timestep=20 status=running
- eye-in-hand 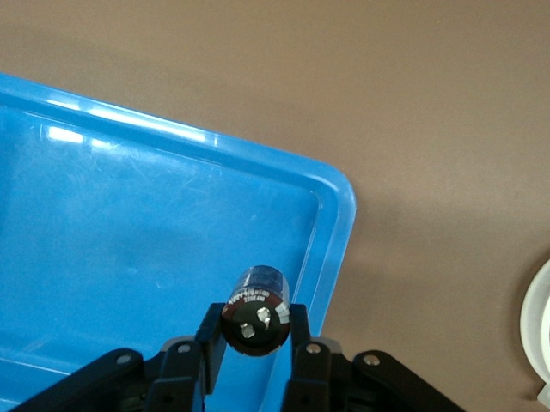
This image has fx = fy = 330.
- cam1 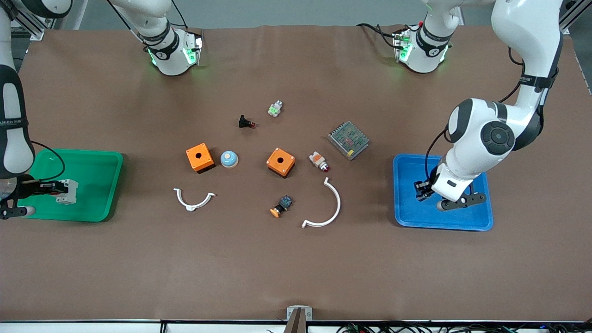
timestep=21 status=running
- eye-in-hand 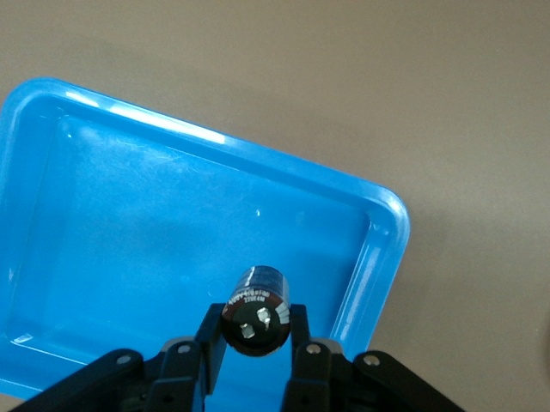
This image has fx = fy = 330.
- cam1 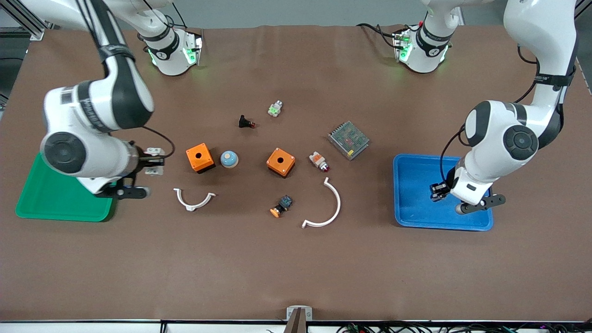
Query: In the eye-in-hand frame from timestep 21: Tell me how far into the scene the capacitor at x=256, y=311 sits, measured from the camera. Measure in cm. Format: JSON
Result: {"value_cm": 14.0}
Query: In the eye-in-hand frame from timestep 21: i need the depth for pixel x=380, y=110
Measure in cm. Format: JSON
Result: {"value_cm": 28.8}
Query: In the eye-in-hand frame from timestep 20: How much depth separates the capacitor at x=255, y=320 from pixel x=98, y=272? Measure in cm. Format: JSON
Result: {"value_cm": 14.7}
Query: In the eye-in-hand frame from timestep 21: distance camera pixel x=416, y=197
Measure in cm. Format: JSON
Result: {"value_cm": 29.8}
